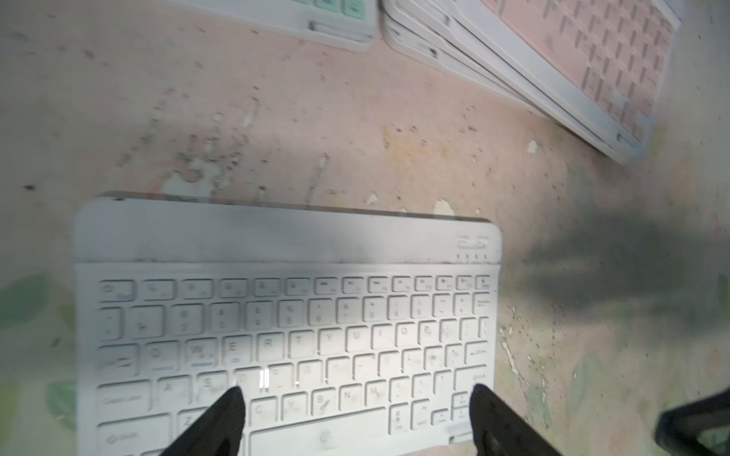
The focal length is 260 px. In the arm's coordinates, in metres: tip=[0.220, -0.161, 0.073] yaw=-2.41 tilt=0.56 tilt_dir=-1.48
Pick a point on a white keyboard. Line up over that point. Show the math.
White keyboard: pixel (356, 350)
Spot straight below the gripper: (323, 323)
Offset right in the picture ≈ 0.021 m
Offset up in the picture ≈ -0.019 m
Picture right, in the arm's axes = (cos(yaw), sin(yaw)) = (cos(-2.41), sin(-2.41)) = (-0.744, -0.668)
Picture up, in the arm's axes = (-sin(yaw), cos(yaw)) = (0.668, -0.744)
Move = offset right × picture right + offset up × picture up = 0.021 × (-0.744, -0.668) + (-0.019) × (0.668, -0.744) = (-0.028, 0.000) m
Goal = tip + move = (0.220, -0.161) + (-0.028, 0.000) = (0.192, -0.161) m
Length of the move = √((-0.028)² + 0.000²) = 0.028 m
Lined up before moving (within 0.02 m)? 0.028 ≥ 0.02, so no
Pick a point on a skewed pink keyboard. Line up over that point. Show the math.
Skewed pink keyboard: pixel (602, 40)
Spot straight below the gripper: (323, 323)
Offset right in the picture ≈ 0.201 m
Offset up in the picture ≈ 0.181 m
Picture right, in the arm's axes = (cos(yaw), sin(yaw)) = (cos(-2.41), sin(-2.41)) = (-0.744, -0.668)
Picture up, in the arm's axes = (-sin(yaw), cos(yaw)) = (0.668, -0.744)
Move = offset right × picture right + offset up × picture up = 0.201 × (-0.744, -0.668) + 0.181 × (0.668, -0.744) = (-0.029, -0.269) m
Goal = tip + move = (0.220, -0.161) + (-0.029, -0.269) = (0.191, -0.430) m
Length of the move = √((-0.029)² + (-0.269)²) = 0.271 m
Lined up before moving (within 0.02 m)? 0.271 ≥ 0.02, so no
